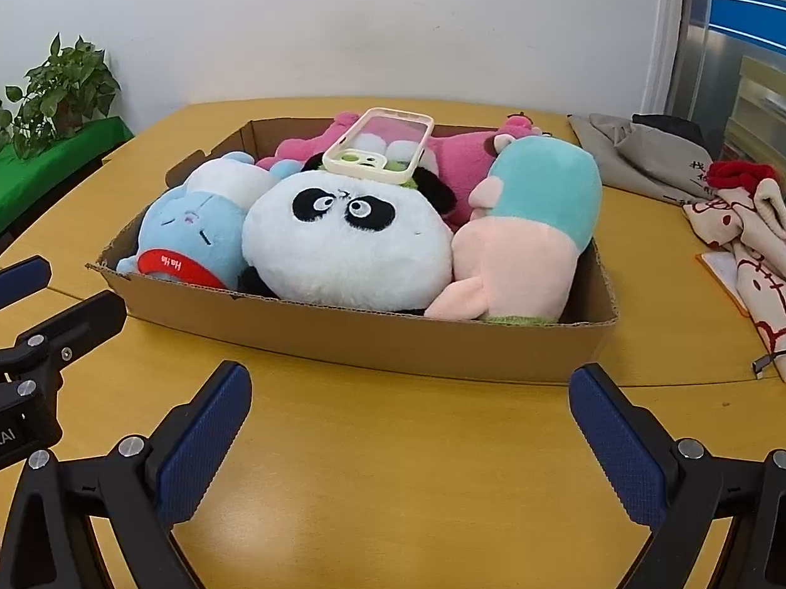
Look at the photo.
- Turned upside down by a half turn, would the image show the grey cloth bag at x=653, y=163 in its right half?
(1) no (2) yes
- 1
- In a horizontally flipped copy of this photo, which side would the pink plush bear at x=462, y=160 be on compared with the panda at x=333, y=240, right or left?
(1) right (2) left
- 2
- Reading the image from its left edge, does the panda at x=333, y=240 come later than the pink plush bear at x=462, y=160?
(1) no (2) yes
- 1
